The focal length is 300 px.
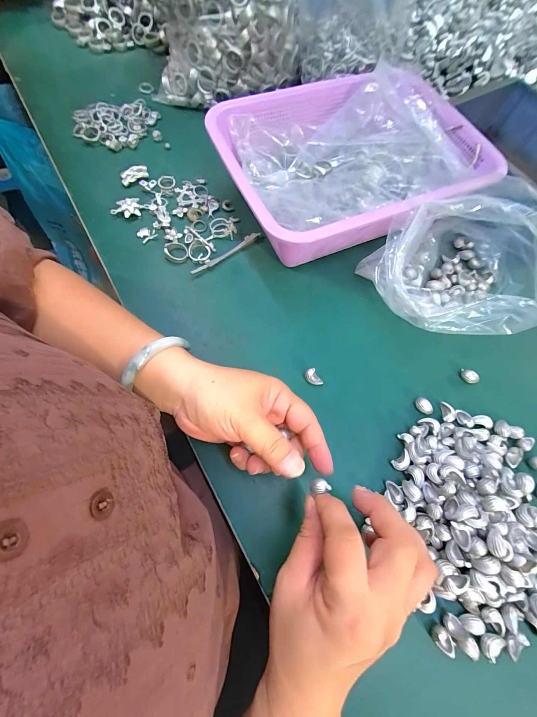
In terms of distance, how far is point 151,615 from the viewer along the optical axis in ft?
0.46

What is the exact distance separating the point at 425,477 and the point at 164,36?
752 millimetres

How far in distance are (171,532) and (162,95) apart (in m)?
0.61

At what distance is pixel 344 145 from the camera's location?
37.9cm

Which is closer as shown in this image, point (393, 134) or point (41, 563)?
point (41, 563)

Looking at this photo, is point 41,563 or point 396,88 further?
point 396,88

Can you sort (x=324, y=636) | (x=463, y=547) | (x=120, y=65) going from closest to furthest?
(x=324, y=636) < (x=463, y=547) < (x=120, y=65)

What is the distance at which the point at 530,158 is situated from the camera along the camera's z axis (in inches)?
17.88

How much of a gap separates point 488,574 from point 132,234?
485 mm

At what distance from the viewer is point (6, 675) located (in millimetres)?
106

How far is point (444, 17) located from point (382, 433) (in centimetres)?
81.8

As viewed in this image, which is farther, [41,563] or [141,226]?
[141,226]

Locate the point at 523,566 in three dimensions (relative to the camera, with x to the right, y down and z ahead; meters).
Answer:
(0.198, 0.161, 0.232)

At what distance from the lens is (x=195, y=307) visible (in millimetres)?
336

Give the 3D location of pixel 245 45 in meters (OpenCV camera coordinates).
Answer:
(-0.030, -0.407, 0.388)

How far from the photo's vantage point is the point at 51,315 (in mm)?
232

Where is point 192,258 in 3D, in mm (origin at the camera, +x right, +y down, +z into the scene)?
(-91, -120, 359)

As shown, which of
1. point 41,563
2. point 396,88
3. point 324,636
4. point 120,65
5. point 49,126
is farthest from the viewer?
point 120,65

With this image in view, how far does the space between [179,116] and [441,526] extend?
24.74 inches

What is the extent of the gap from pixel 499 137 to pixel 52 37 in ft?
2.53

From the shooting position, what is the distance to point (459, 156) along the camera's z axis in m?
0.35

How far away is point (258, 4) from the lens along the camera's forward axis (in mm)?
368

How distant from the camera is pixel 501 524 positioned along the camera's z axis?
0.24m
